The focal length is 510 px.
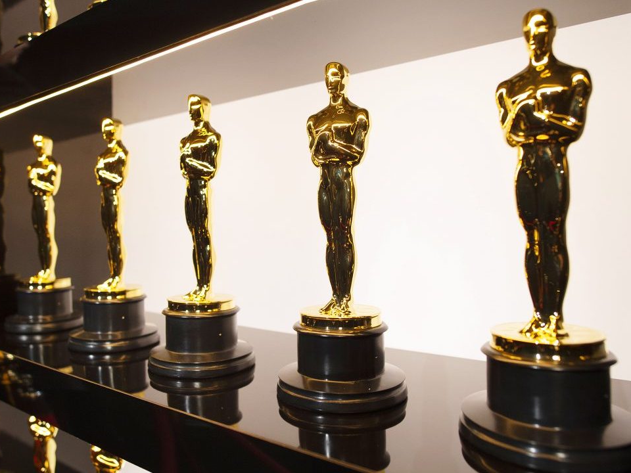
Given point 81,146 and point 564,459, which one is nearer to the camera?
point 564,459

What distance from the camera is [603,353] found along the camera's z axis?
40 cm

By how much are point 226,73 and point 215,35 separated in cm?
45

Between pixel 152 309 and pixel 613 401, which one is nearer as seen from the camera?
pixel 613 401

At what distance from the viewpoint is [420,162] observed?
30.1 inches

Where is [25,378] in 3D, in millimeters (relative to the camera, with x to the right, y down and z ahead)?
(-407, 200, 709)

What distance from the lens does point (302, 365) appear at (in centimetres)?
55

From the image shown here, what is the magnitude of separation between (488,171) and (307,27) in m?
0.37

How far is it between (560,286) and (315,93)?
1.83 ft

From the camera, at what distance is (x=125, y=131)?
3.88 feet

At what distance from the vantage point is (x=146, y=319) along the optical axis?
3.30 ft

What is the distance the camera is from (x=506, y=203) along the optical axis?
0.69 metres

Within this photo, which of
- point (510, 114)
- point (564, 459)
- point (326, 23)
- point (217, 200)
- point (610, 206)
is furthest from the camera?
point (217, 200)

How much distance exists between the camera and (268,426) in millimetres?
458

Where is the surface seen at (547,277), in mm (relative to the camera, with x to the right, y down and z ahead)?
(194, 34, 440)

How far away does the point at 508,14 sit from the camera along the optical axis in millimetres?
638

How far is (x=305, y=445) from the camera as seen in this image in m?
0.42

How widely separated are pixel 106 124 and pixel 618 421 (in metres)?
0.74

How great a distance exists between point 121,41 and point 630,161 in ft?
1.93

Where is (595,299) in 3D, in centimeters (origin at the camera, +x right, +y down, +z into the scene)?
(34, 8, 63)

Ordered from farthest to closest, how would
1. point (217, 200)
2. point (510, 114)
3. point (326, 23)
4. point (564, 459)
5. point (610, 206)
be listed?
point (217, 200) → point (326, 23) → point (610, 206) → point (510, 114) → point (564, 459)

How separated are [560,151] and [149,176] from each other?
3.00 ft

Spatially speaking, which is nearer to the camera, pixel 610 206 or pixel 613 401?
pixel 613 401
